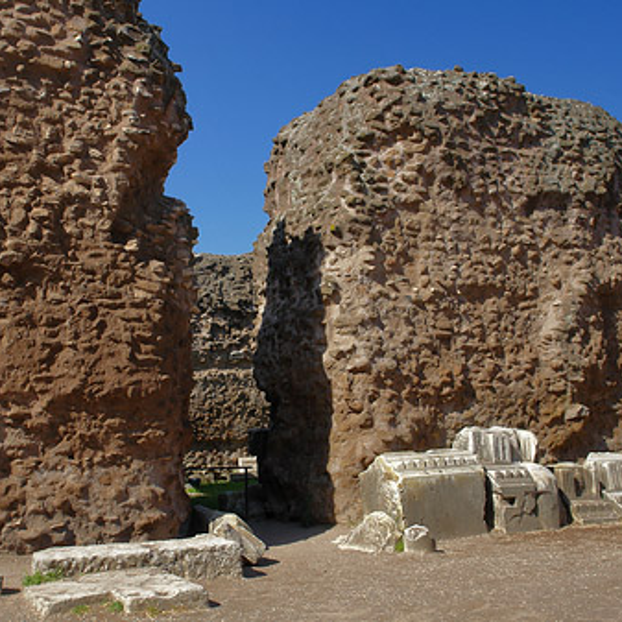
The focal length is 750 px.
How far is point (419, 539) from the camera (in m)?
7.16
